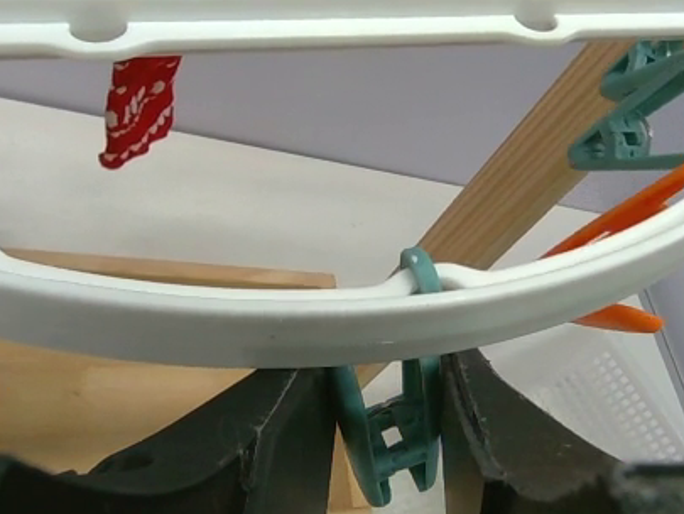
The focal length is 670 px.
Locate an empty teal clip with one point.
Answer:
[399,438]

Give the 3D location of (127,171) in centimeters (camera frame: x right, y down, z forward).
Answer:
(-21.1, -8.4, 68.1)

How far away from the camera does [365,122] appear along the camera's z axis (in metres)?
0.76

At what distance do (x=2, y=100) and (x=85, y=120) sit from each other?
74 mm

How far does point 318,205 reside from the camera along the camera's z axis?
757mm

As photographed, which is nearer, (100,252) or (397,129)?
(100,252)

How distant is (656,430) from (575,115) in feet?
1.58

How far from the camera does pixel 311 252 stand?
0.72 meters

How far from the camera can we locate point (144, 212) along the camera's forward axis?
0.67 m

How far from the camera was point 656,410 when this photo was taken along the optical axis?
0.66 metres

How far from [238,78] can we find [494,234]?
402mm

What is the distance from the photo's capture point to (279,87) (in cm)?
69.9

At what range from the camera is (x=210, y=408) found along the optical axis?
0.10 m

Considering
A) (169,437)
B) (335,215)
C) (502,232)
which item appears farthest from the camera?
(335,215)

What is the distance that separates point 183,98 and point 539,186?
46.2cm

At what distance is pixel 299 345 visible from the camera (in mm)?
104

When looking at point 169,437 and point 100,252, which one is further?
point 100,252

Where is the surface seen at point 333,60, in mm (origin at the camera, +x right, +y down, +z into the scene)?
(-8, -198, 674)
